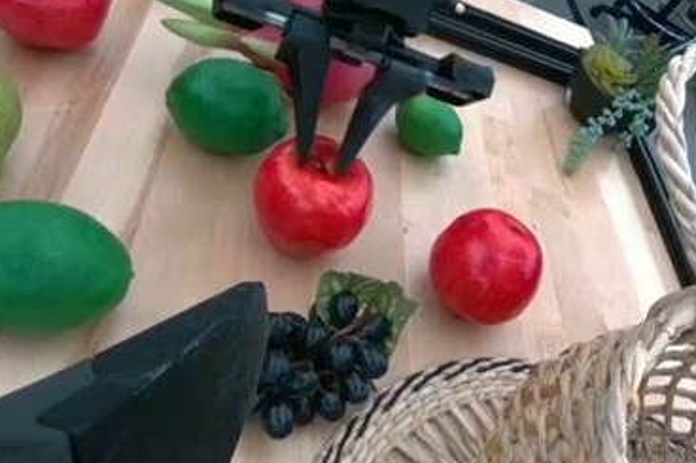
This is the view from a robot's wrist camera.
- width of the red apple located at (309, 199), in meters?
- About 0.074 m, judging by the image.
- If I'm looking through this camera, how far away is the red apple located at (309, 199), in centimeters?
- Around 37.9 cm.
